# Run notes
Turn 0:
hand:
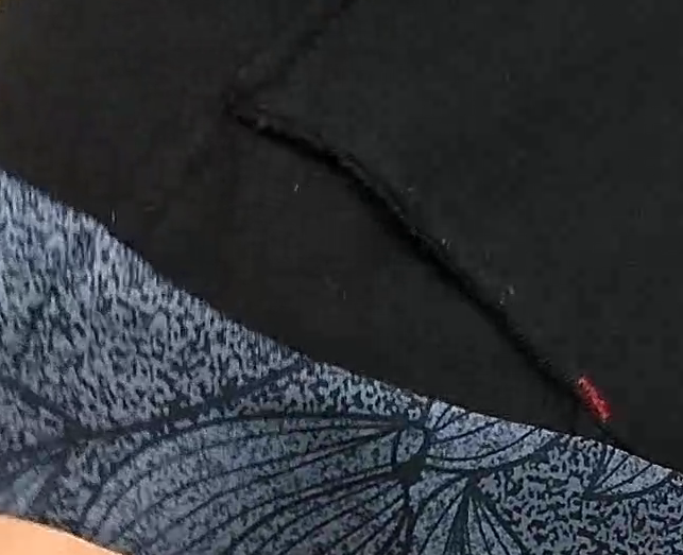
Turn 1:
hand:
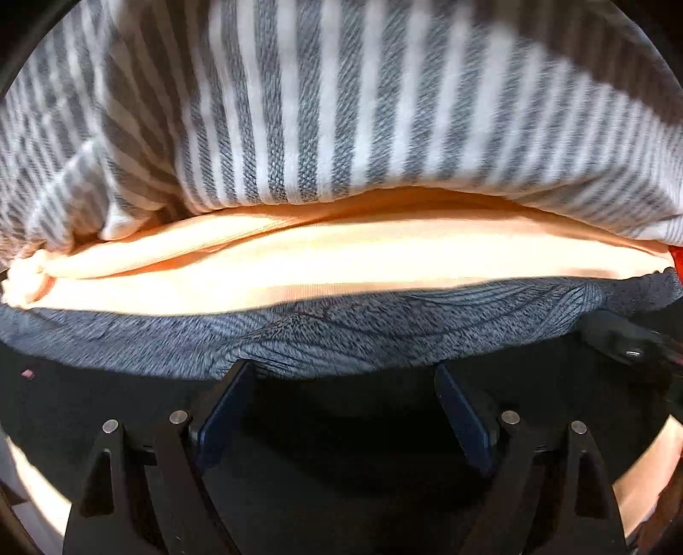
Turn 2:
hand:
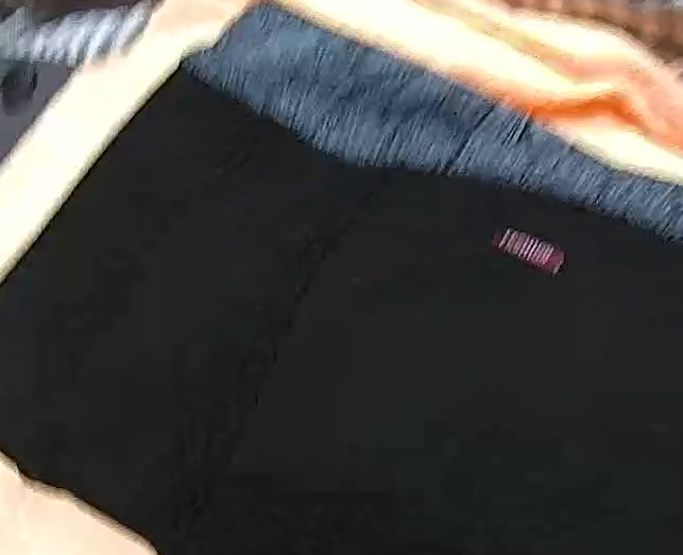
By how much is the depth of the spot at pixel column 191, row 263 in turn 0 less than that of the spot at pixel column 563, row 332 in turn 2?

4.0 inches.

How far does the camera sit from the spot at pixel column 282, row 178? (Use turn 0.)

4.1 inches.

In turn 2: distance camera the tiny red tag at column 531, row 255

8.4 inches.

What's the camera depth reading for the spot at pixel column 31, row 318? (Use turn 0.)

3.7 inches.

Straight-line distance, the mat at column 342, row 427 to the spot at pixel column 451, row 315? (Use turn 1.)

2.7 inches.

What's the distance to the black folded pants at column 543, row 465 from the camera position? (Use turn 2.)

7.2 inches.

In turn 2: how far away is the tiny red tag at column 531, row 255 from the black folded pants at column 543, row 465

2.8 inches.

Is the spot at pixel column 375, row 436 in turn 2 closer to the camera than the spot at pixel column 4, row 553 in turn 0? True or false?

False.

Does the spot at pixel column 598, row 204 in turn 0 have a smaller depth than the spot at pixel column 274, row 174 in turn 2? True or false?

True.

